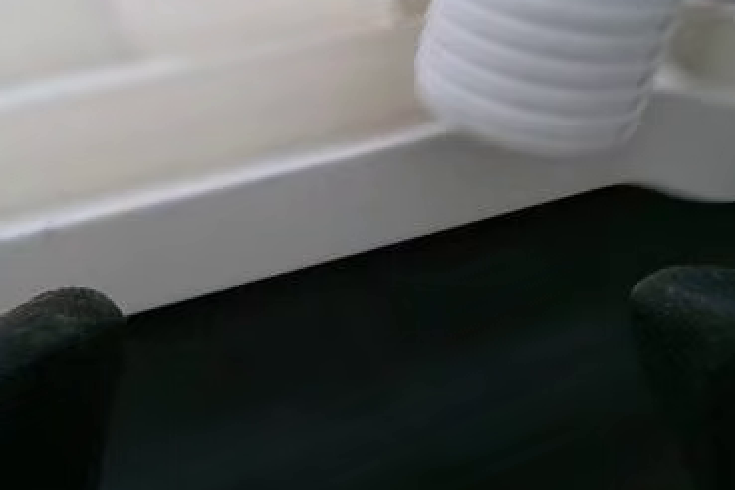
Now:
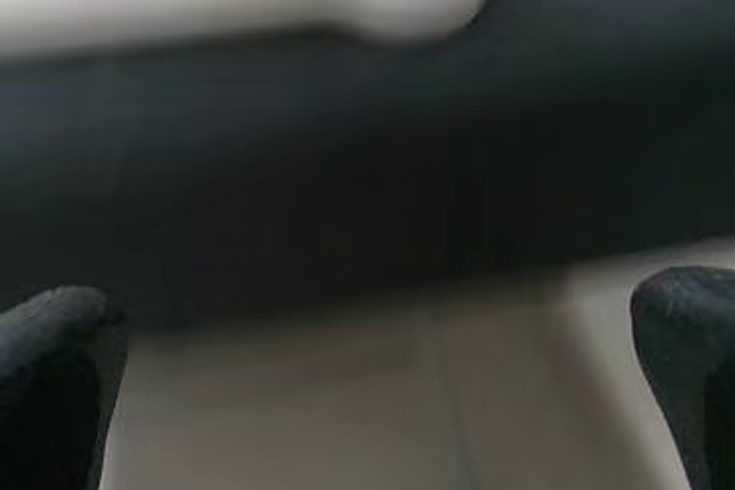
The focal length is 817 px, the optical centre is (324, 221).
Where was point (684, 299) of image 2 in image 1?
on the gripper
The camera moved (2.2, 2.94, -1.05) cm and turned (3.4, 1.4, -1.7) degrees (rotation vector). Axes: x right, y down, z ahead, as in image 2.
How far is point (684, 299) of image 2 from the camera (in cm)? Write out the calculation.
Match in image 1: it moves with the camera, so can't triangulate
Depth by eye ≈ 8.8 cm
